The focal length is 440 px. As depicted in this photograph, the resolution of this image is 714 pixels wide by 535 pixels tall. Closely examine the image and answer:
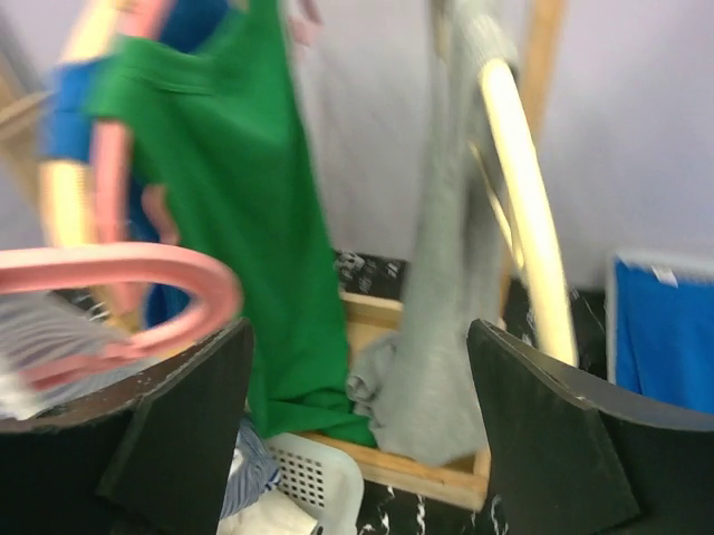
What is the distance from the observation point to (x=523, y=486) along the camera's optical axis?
0.320ft

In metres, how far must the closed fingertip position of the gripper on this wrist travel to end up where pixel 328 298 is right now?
0.360

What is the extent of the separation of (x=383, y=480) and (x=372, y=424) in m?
0.064

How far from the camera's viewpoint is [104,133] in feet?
0.687

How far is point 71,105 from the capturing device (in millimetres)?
235

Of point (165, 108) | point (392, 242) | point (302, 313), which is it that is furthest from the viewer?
point (392, 242)

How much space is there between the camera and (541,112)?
270mm

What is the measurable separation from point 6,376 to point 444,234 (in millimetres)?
226

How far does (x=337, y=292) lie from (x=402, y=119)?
26.0 centimetres

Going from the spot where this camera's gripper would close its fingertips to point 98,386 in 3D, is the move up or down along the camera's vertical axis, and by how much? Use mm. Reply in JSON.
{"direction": "down", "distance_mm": 34}

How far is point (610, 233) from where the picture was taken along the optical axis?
0.625 m

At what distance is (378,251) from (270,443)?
42.0cm

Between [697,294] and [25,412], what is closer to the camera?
[25,412]

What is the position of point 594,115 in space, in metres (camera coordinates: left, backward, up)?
(-0.281, -0.523, 0.190)

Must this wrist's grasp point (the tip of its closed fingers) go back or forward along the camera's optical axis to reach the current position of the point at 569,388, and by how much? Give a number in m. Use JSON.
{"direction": "back", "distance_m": 0.064}

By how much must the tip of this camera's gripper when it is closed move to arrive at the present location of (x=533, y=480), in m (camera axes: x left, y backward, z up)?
(-0.038, 0.058, -0.025)

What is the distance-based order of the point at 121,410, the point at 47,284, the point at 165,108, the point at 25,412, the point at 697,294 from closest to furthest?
the point at 121,410 < the point at 47,284 < the point at 25,412 < the point at 165,108 < the point at 697,294

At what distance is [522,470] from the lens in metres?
0.098

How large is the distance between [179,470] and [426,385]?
29.8cm

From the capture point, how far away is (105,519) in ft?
0.226

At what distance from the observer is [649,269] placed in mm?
580

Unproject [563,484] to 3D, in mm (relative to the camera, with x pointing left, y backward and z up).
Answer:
(-37, -78, -38)

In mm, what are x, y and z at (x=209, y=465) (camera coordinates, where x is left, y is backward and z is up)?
(38, -108, -48)

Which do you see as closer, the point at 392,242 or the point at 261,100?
the point at 261,100

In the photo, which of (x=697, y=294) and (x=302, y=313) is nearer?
(x=302, y=313)

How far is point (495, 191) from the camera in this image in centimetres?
22.0

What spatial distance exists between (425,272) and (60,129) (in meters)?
0.240
